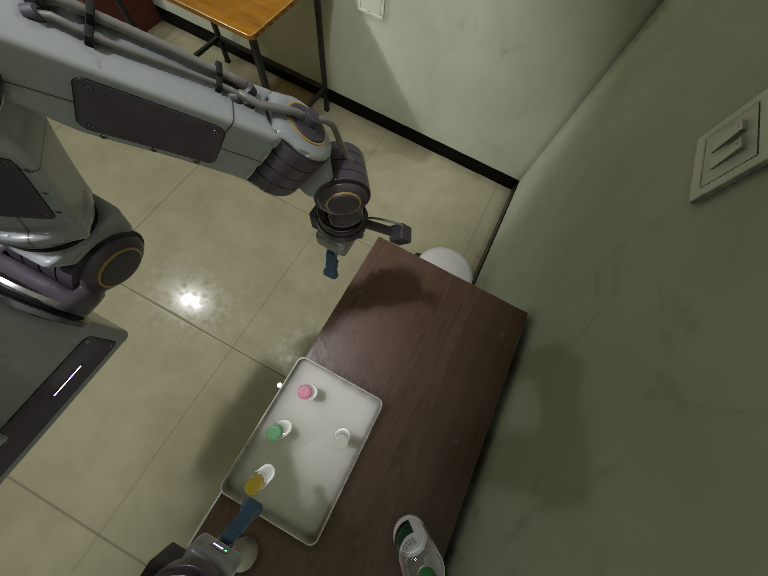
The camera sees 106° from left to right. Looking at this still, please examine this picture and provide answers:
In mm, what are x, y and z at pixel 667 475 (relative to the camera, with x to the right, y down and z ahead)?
(272, 180, 280)

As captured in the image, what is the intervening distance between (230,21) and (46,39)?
53.15 inches

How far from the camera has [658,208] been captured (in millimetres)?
481

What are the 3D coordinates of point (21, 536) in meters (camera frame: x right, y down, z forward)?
(-1.345, 0.922, 1.085)

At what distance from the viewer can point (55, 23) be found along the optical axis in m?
0.159

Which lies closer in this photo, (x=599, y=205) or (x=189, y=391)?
(x=599, y=205)

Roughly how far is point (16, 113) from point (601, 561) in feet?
2.049

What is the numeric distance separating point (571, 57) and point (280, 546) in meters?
1.817

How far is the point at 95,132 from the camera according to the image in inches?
7.81

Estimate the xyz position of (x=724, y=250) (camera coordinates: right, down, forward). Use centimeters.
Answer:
(39.5, -4.3, 33.9)

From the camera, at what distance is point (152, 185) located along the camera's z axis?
161.7cm

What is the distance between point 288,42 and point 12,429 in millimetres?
2145

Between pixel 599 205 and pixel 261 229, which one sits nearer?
pixel 599 205

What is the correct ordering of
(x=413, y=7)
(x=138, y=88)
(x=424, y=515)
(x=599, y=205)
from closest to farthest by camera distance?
(x=138, y=88), (x=424, y=515), (x=599, y=205), (x=413, y=7)

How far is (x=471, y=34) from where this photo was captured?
50.51 inches

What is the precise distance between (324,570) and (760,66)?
105.5 cm

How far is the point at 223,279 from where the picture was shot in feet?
4.867

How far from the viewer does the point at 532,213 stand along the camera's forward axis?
45.97 inches

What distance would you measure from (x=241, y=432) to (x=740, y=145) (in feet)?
5.295

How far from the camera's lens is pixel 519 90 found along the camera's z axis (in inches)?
54.24

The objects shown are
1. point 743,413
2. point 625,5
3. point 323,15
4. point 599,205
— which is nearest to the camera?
point 743,413

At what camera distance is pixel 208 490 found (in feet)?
3.901
